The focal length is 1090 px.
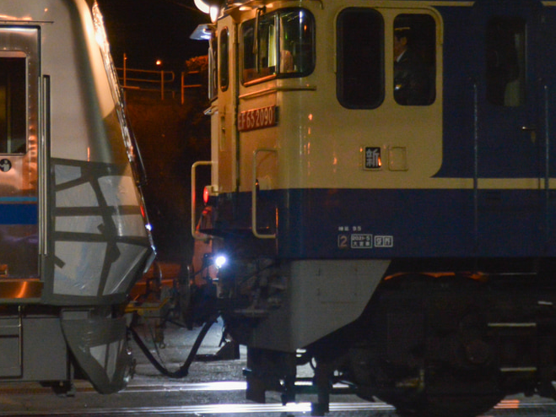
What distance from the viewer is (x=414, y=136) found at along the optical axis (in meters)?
9.24

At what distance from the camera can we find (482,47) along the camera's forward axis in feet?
30.9

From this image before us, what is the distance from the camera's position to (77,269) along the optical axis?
8.41 meters

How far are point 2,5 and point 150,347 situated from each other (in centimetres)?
710

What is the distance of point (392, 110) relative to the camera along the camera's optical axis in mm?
9219

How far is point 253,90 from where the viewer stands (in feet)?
31.7

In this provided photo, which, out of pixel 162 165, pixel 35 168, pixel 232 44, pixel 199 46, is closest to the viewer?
pixel 35 168

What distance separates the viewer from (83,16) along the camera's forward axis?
335 inches

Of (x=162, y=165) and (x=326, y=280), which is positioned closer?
(x=326, y=280)

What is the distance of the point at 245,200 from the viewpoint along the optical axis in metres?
9.69

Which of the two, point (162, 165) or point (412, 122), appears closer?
point (412, 122)

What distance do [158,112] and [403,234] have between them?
25.3 meters

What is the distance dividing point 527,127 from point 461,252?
1213mm

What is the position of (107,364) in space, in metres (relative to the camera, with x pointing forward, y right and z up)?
(8.56, -1.34, -1.23)

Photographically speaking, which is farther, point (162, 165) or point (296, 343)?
point (162, 165)

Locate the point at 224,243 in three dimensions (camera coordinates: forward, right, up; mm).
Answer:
(9945, -494, -319)

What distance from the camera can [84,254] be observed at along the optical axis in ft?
27.7

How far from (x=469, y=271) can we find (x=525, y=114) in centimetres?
142

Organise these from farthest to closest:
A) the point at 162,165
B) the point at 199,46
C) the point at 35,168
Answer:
the point at 199,46 → the point at 162,165 → the point at 35,168

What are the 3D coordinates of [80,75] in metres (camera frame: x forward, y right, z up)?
(8.45, -1.55, 1.04)

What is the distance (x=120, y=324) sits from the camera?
8.70 metres

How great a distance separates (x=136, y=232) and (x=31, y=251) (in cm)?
86

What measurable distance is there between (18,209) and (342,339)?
2.91 meters
